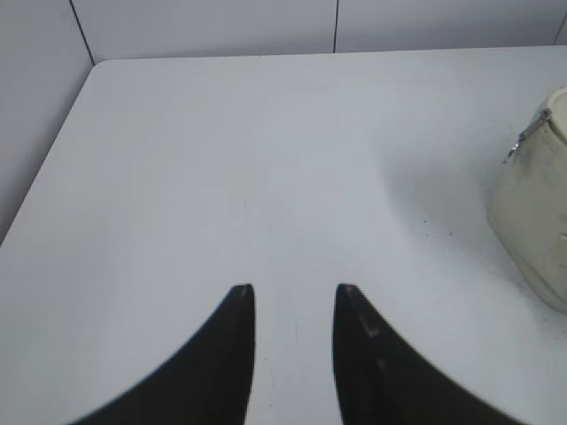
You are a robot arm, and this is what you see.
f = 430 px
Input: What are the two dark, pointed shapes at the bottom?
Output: The gripper's fingers
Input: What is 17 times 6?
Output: 17 times 6 is 102.
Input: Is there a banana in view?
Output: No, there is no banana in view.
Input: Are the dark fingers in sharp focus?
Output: No, the dark fingers at the bottom are blurry.
Input: Quick one: depth of the spot at [533, 199]?
Output: 0.376 metres.
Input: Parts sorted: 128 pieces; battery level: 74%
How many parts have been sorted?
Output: 128 pieces
